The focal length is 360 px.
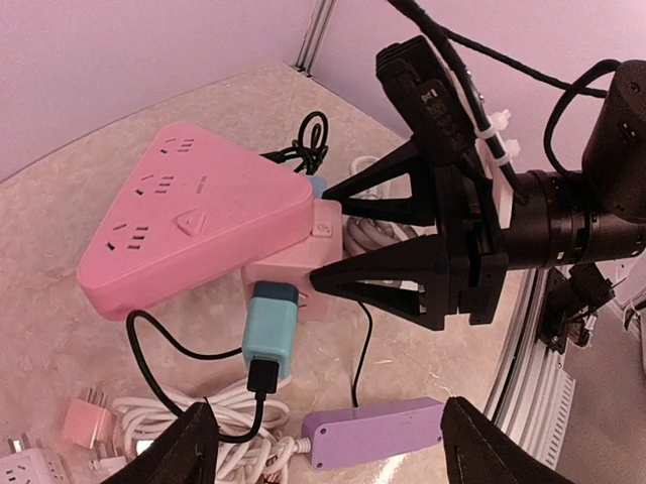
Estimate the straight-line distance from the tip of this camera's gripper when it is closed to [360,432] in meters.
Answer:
0.239

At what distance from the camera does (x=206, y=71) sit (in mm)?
609

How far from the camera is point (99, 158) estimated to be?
1.470ft

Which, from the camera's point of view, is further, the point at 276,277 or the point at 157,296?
the point at 276,277

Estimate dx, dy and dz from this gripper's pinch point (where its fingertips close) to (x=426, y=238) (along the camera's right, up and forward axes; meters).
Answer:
(0.049, 0.053, 0.075)

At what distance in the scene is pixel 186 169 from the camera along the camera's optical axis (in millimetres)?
201

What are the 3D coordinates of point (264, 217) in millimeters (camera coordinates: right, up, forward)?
(-30, 13, 179)

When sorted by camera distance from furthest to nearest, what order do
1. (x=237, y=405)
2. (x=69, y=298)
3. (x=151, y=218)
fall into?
(x=69, y=298)
(x=237, y=405)
(x=151, y=218)

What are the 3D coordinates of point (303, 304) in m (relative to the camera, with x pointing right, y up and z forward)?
(-0.013, -0.037, 0.216)

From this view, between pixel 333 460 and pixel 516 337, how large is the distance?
1.224 feet

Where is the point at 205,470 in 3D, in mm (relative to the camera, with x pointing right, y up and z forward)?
(-33, -63, 81)

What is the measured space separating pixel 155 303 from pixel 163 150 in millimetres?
106

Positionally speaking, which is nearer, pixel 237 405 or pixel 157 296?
pixel 157 296

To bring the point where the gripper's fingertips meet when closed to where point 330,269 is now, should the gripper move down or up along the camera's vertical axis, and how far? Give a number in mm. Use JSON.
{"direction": "up", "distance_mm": 36}

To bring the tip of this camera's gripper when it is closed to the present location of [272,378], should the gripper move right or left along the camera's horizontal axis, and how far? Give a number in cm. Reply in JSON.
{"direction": "left", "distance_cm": 2.8}

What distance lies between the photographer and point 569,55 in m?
0.490

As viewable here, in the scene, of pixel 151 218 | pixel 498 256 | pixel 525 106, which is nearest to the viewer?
pixel 498 256

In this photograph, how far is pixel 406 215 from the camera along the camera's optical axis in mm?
239

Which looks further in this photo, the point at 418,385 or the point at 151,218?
the point at 418,385

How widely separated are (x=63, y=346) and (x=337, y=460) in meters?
0.299

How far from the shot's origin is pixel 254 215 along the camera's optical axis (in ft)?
0.585

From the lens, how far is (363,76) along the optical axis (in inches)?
31.09

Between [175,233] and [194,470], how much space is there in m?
0.117

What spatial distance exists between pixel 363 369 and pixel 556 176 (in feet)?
0.996

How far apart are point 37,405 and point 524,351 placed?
646 millimetres

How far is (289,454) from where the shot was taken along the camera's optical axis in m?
0.261

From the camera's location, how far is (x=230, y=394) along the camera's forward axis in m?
0.296
